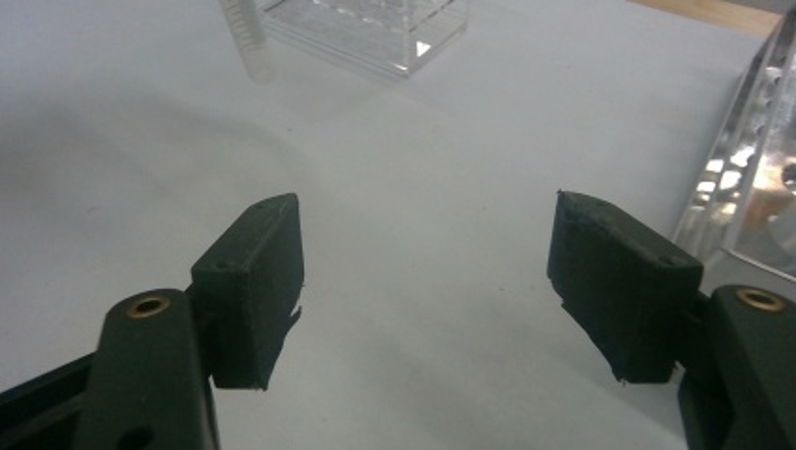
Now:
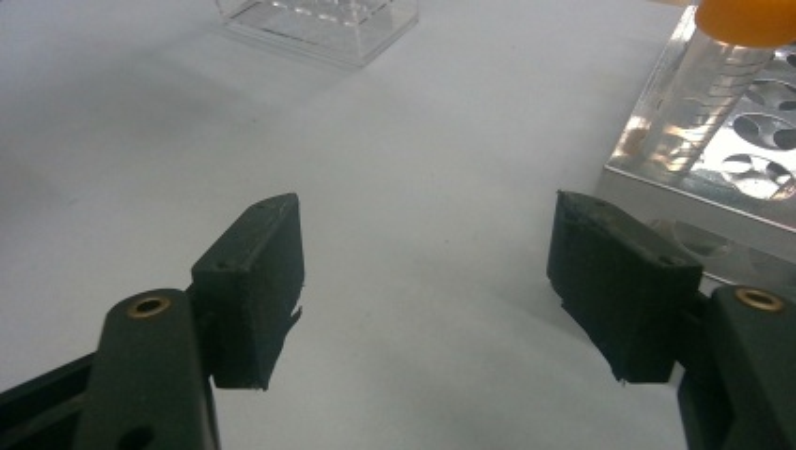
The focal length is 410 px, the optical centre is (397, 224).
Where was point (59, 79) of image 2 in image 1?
[80, 67]
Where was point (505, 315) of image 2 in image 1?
[570, 384]
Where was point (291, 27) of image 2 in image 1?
[331, 27]
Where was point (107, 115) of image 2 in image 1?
[131, 111]
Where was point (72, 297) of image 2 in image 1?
[87, 322]
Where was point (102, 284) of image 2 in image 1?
hidden
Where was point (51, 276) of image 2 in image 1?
[65, 296]
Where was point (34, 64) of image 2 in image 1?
[55, 48]
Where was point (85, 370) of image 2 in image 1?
on the gripper
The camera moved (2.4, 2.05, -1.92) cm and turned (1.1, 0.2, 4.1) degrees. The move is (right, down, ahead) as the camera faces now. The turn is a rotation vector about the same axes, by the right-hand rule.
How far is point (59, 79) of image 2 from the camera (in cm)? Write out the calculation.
In image 1: (80, 67)
Lens distortion: small
Without the rotation = (80, 67) rotated by (-1.1, -0.2, -4.1) degrees = (70, 98)
Disparity in y = 98 - 79 = 19 px
Pixels from centre = 98 - 224 = -126 px
Depth = (focal length * move down - pixels from centre * move ahead) / disparity = (410 * 2.05 - (-126) * (-1.92)) / 19 = (840.5 - 241.92) / 19 = 598.58 / 19 = 31.5 cm
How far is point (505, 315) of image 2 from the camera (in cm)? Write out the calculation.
In image 1: (570, 384)
Lens distortion: small
Without the rotation = (570, 384) rotated by (-1.1, -0.2, -4.1) degrees = (581, 380)
Disparity in x = 581 - 505 = 76 px
Pixels from centre = 581 - 397 = 184 px
Depth = (focal length * move right - pixels from centre * move ahead) / disparity = (410 * 2.4 - 184 * (-1.92)) / 76 = (984 - (-353.28)) / 76 = 1337.28 / 76 = 17.6 cm
